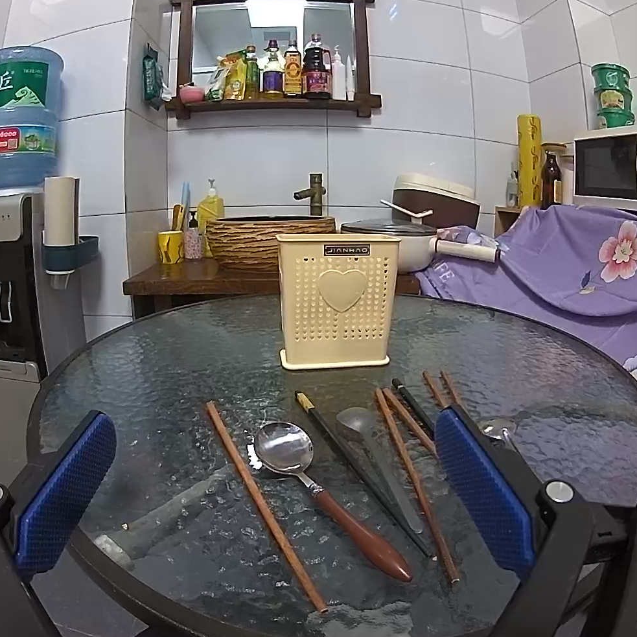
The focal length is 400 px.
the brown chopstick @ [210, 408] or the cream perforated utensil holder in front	the brown chopstick
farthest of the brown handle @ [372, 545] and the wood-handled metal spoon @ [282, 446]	the wood-handled metal spoon
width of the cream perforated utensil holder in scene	13 centimetres
